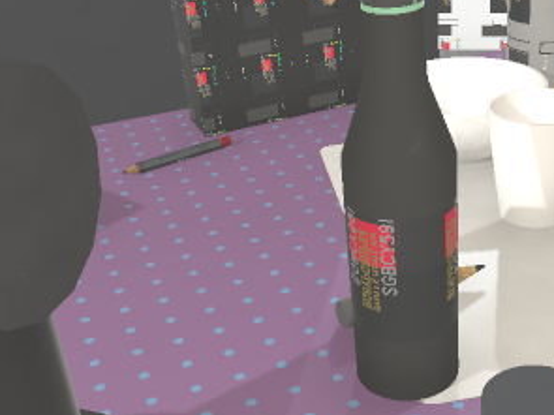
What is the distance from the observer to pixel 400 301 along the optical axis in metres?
0.466

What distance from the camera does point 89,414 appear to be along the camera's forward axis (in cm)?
46.4

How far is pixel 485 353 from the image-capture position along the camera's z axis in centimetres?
52.5

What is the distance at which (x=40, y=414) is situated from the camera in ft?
1.228

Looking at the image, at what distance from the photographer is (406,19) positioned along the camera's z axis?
1.362 feet

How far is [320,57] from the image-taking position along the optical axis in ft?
2.898

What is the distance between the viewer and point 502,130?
624mm

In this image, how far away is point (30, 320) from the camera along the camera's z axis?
338 millimetres

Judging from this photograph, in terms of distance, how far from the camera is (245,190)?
0.761 m
